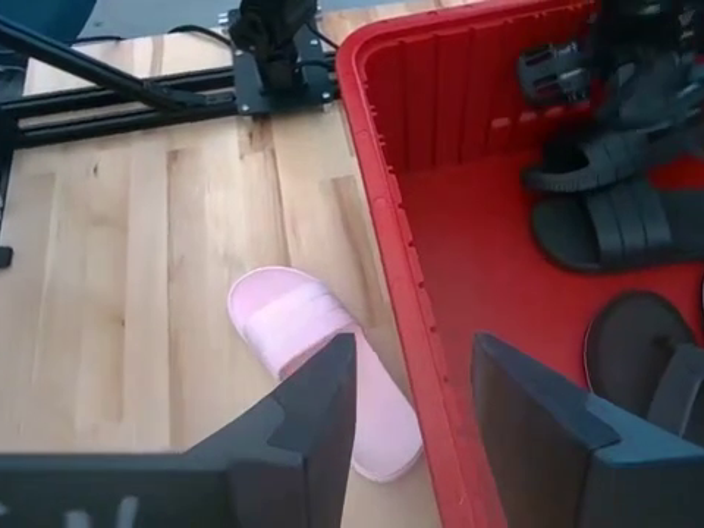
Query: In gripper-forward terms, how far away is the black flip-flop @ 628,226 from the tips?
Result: about 362 mm
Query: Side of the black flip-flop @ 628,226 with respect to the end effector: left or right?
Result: right
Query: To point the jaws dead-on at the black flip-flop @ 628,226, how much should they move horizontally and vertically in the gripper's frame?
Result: right by 241 mm, down by 73 mm
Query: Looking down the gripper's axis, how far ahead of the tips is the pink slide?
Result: about 314 mm
